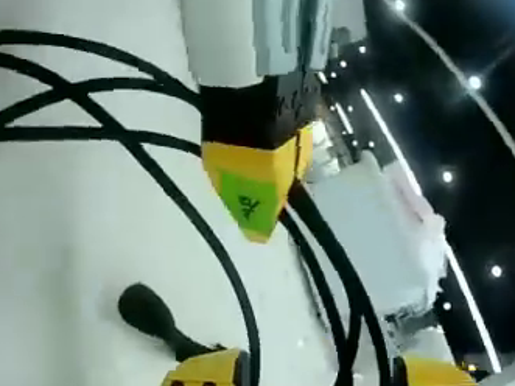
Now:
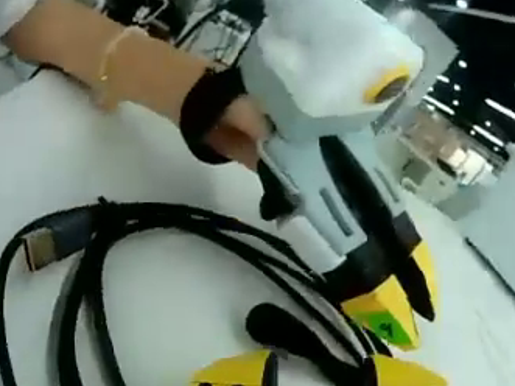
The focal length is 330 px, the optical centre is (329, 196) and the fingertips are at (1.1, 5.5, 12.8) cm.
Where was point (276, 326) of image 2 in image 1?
[147, 308]
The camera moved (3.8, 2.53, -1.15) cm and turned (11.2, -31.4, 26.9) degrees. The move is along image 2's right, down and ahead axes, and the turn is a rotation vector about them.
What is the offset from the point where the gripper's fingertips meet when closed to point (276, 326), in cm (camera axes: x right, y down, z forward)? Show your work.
Same point in image 1: (147, 308)
Lens distortion: too large to triangulate
Depth ≈ 14.0 cm
Right of the camera ≈ -2.4 cm
Down from the camera ≈ 5.9 cm
From the fingertips = (right, down, depth) - fingertips = (-2.4, 5.9, 14.0) - (1.1, 5.5, 12.8) = (-3.5, 0.4, 1.2) cm
If I closed now, would that point be between the fingertips? maybe
